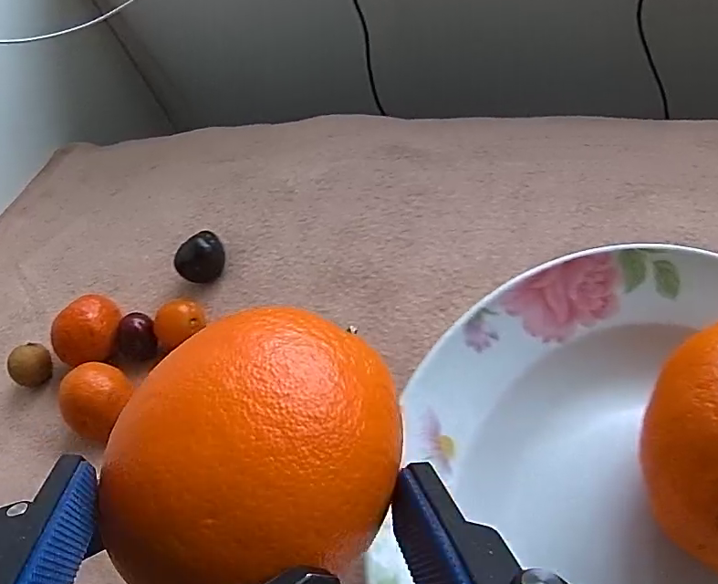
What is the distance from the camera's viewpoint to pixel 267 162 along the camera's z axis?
0.339 metres

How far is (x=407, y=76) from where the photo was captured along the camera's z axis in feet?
1.487

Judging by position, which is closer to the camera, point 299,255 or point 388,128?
point 299,255

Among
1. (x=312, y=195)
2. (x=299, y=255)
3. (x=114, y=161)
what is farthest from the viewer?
(x=114, y=161)

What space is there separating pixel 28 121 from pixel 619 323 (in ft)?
1.613

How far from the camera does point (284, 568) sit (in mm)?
95

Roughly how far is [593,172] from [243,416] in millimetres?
230

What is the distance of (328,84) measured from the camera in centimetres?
48.8

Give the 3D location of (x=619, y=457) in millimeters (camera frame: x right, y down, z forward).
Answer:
(92, 54, 173)

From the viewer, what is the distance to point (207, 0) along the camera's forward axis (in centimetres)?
45.1

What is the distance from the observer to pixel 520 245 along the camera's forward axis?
24.8 centimetres

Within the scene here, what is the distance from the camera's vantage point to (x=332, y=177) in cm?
31.3

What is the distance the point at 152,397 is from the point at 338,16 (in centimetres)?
40.7

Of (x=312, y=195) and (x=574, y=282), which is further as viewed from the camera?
(x=312, y=195)

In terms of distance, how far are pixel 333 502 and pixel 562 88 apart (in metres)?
0.408

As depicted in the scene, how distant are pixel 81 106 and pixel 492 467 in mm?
506

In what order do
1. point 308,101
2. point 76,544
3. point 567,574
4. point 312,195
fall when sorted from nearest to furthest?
point 76,544 < point 567,574 < point 312,195 < point 308,101

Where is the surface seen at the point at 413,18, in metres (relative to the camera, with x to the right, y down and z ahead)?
(0.052, -0.214, 0.409)

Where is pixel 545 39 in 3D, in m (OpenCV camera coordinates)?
(0.150, -0.190, 0.385)

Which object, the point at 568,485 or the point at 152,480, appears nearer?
the point at 152,480

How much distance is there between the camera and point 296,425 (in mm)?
102

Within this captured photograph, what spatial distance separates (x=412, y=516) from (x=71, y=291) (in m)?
0.294

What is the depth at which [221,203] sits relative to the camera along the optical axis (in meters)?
0.331
